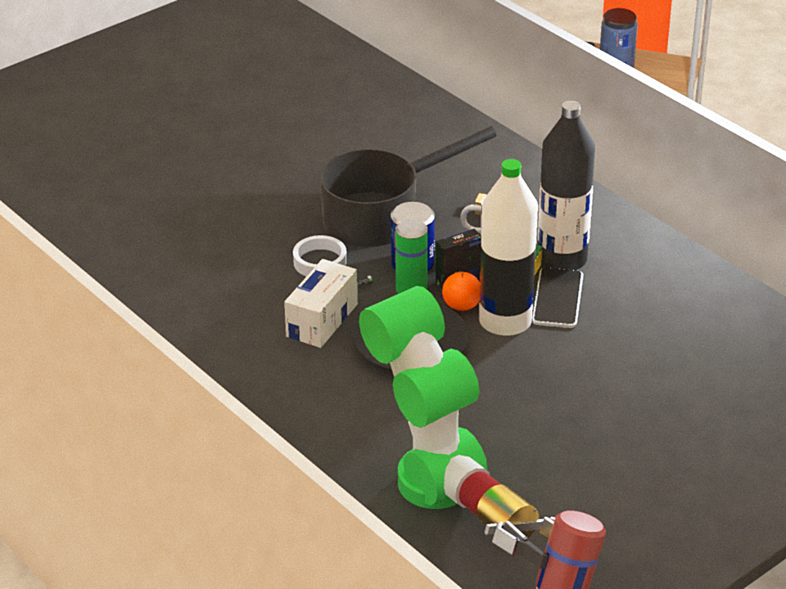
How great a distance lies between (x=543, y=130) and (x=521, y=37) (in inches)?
7.57

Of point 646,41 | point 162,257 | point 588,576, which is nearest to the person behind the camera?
point 588,576

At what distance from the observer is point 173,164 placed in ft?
11.620

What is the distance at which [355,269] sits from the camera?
10.362 feet

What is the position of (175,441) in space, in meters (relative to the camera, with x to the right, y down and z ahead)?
(-0.334, 0.226, 2.922)

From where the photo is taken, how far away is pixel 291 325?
10.228ft

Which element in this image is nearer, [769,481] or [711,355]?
[769,481]

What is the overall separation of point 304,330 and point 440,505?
1.471ft

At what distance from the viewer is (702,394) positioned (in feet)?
9.899

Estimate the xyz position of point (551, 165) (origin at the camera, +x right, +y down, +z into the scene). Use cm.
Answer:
(26.3, -21.4, 315.1)

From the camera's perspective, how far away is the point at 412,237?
313.4 cm

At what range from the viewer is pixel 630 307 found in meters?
3.193

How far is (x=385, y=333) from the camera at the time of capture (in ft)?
8.881

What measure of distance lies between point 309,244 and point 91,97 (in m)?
0.676

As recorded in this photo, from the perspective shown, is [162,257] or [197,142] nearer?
[162,257]

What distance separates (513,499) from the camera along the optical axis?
2.681m

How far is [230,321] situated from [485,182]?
59.9 centimetres

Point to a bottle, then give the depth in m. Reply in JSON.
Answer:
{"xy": [508, 254], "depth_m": 3.034}

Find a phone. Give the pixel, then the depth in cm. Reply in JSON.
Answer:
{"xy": [557, 298], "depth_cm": 320.2}
